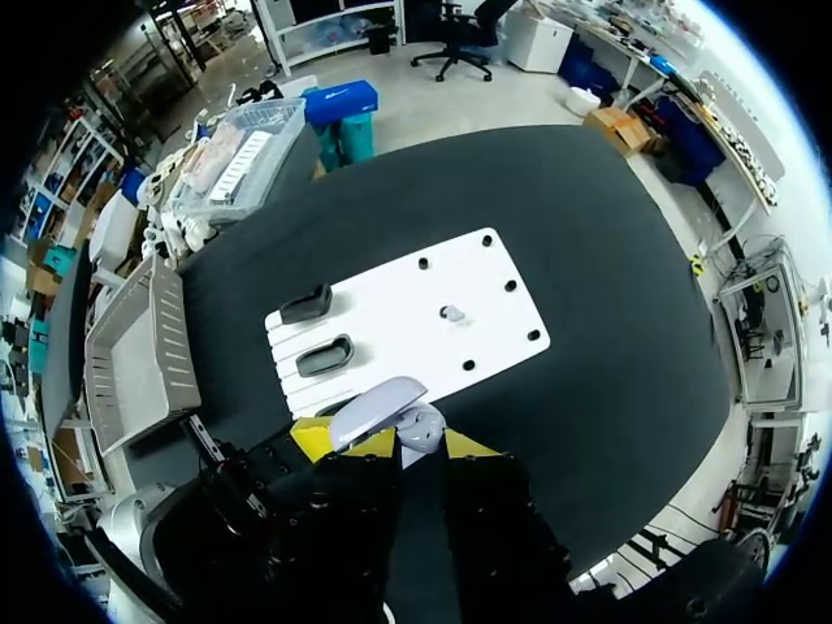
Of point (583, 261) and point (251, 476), point (251, 476) is higher.
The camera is 0.29 meters above the tabletop.
